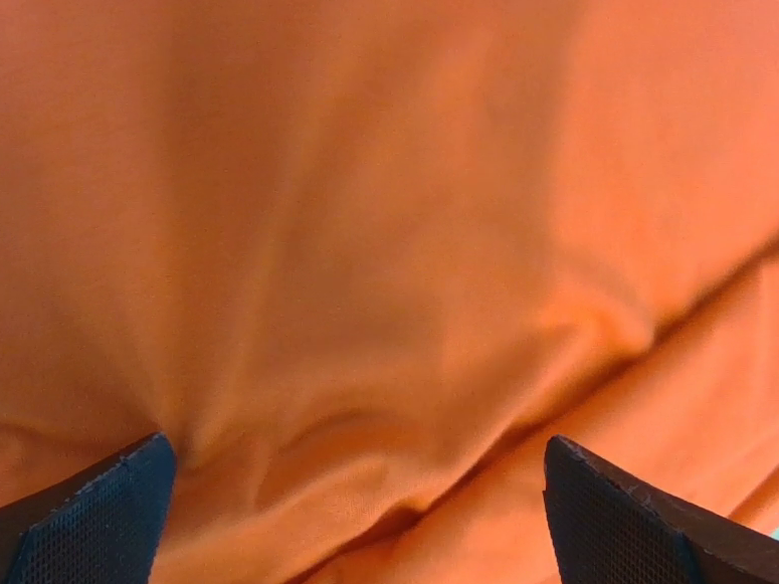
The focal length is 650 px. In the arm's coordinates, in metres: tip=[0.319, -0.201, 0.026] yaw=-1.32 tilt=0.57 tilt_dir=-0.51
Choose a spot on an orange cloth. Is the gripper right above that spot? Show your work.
Orange cloth: pixel (369, 239)
Going straight down, the gripper lands at: (323, 409)
Error right in the picture ≈ 0.011 m
Error up in the picture ≈ 0.043 m
Picture right, in the arm's axes = (cos(yaw), sin(yaw)) = (cos(-1.32), sin(-1.32)) = (0.248, -0.969)
Picture up, in the arm's axes = (-sin(yaw), cos(yaw)) = (0.969, 0.248)
Move = error right × picture right + error up × picture up = 0.011 × (0.248, -0.969) + 0.043 × (0.969, 0.248) = (0.044, 0.000) m
Target = tip + move = (0.319, -0.201) + (0.044, 0.000) = (0.363, -0.201) m
Distance to move = √(0.044² + 0.000²) = 0.044 m
Lined up (within 0.02 m)? 0.044 ≥ 0.02, so no
